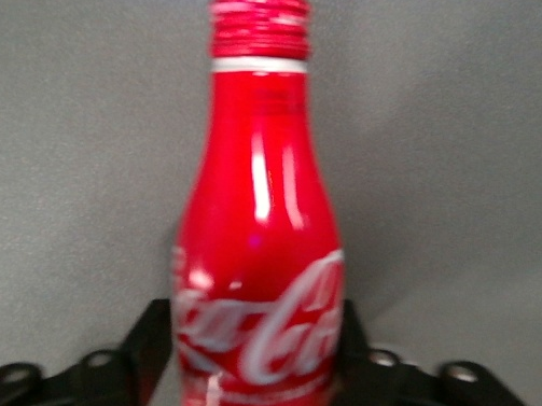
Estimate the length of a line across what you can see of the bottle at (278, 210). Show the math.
True span ≈ 4.4 cm
Edge pixels: (185, 210), (330, 210)
Span in pixels = 330 - 185 = 145 px
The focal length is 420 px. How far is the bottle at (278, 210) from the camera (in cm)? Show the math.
Distance from the camera = focal length * true span / span in pixels = 420 * 4.4 / 145 = 12.7 cm
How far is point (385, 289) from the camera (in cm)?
15.8
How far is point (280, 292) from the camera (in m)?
0.113
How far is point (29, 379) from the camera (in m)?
0.099
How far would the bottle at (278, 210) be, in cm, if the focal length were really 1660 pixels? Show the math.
Distance from the camera = focal length * true span / span in pixels = 1660 * 4.4 / 145 = 50.4 cm
